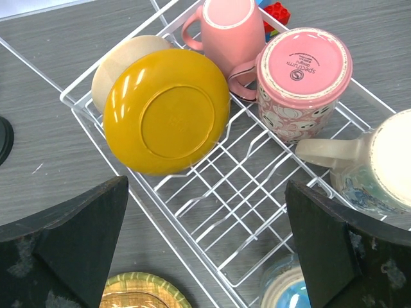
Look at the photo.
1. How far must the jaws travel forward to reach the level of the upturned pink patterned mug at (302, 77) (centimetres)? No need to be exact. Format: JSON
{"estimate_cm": 13}
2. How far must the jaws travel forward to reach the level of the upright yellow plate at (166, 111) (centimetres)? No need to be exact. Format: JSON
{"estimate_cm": 13}
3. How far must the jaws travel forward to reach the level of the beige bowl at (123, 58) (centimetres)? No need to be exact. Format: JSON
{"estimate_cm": 17}
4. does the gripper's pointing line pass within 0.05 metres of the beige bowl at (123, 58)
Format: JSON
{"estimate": false}
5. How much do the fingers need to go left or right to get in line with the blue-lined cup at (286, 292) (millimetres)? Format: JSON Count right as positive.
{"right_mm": 62}
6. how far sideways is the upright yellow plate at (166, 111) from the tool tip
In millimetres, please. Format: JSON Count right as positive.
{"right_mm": -42}
